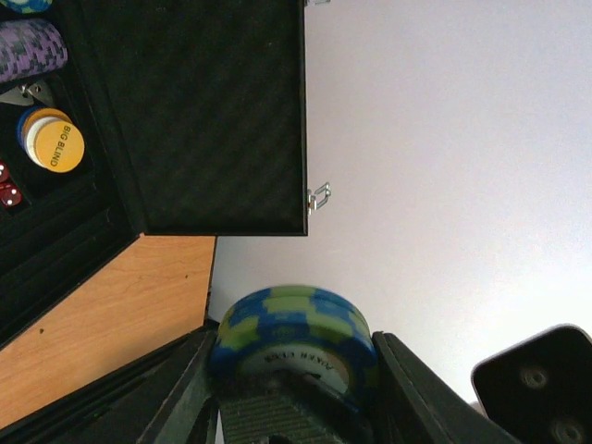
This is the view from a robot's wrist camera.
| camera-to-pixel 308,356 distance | 0.078m. |
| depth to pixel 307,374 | 0.080m. |
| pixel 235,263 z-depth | 0.739m. |
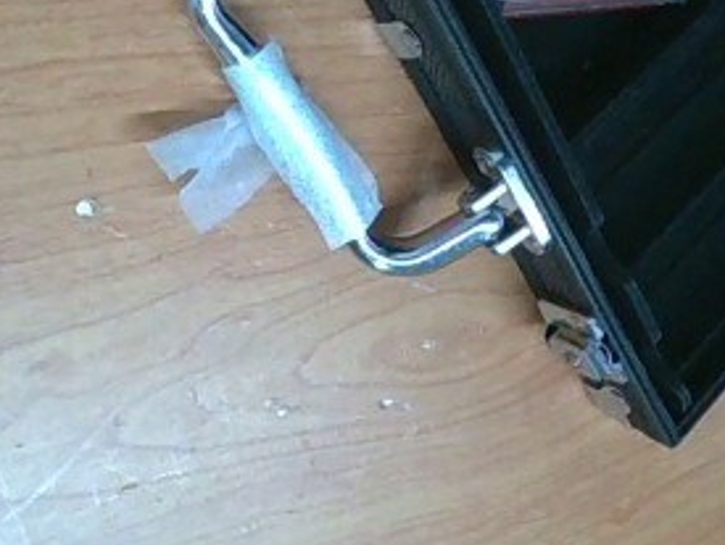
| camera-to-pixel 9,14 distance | 0.215m. |
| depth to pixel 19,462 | 0.238m. |
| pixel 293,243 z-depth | 0.263m. |
